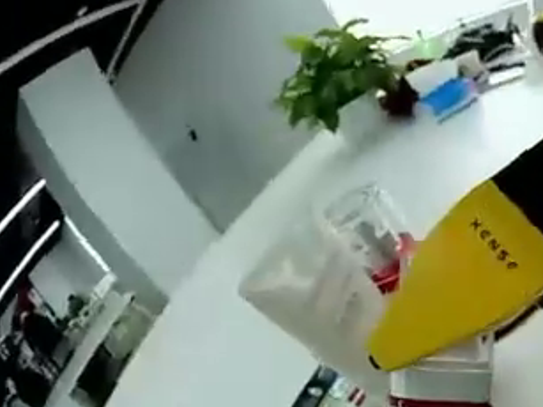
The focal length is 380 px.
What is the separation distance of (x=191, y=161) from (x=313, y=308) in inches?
133.39

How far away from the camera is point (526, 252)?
0.224ft

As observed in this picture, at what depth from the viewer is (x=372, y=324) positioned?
159 millimetres

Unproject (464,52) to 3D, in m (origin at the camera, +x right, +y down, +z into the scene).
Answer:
(0.612, -0.566, 1.126)

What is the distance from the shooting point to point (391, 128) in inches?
38.94

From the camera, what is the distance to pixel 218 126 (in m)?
3.093

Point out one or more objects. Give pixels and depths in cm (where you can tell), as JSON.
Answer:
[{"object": "clear cap", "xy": [365, 220]}, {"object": "potted plant", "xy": [336, 69], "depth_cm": 95.0}]

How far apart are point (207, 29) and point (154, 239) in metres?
1.595

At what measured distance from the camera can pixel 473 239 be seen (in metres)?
0.077

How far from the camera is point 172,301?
3.620 feet

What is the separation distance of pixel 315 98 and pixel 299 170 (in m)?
0.360

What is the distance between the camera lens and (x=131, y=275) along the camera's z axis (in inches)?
107.42

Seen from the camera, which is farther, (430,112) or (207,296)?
(207,296)

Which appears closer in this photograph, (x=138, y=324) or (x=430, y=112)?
(x=430, y=112)

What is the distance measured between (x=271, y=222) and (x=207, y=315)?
1.032 feet

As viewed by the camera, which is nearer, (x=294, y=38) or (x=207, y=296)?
(x=207, y=296)

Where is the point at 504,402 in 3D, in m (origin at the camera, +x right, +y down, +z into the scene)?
(0.148, 0.132, 0.185)

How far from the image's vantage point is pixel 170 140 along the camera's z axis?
11.207 feet
